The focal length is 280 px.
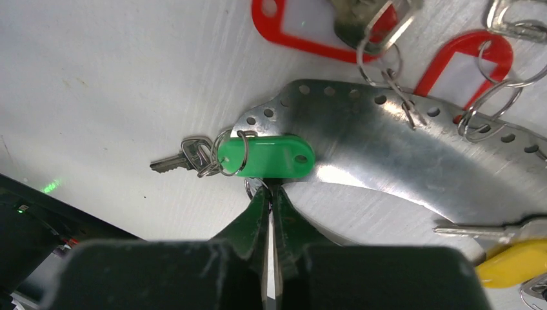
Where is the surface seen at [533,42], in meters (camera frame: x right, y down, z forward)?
(0.078, -0.035, 0.084)

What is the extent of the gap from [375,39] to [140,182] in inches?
6.50

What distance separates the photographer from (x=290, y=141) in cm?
12.4

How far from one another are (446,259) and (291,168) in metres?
0.10

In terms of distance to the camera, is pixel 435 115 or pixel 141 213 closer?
pixel 435 115

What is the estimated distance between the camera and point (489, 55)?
0.09 metres

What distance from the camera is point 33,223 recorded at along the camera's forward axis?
253 millimetres

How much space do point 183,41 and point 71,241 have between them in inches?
10.39

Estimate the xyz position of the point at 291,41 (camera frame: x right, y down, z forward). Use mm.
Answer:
(6, -42, 101)

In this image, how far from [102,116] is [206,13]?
0.304 feet

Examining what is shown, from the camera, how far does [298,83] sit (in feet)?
0.36

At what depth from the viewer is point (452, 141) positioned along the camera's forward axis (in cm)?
10.8

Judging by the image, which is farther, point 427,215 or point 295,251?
point 427,215

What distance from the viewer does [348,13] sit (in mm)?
89

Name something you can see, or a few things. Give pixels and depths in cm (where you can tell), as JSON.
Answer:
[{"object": "keyring", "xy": [397, 87]}, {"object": "green-tagged key", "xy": [266, 155], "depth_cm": 13.1}]

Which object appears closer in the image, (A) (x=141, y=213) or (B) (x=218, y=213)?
(B) (x=218, y=213)

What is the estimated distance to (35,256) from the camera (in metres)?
0.26

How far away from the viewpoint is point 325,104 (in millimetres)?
112
